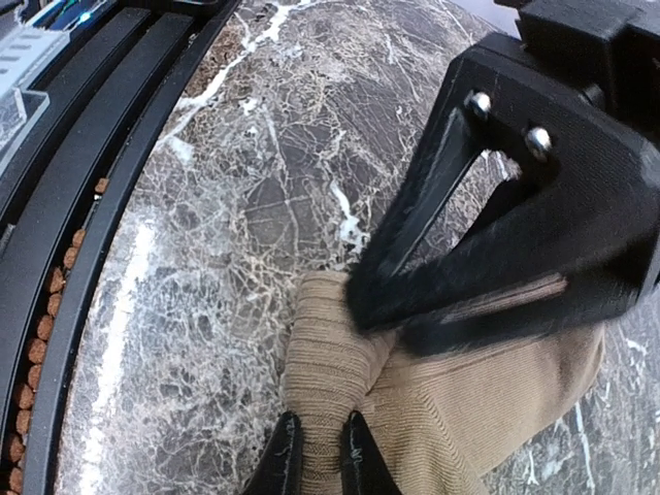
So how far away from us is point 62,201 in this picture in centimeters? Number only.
10.4
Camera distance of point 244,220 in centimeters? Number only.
12.5
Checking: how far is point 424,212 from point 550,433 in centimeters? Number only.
13.1
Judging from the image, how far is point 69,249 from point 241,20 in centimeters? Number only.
17.0
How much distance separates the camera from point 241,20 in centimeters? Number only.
18.7
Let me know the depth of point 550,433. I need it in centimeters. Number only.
12.5
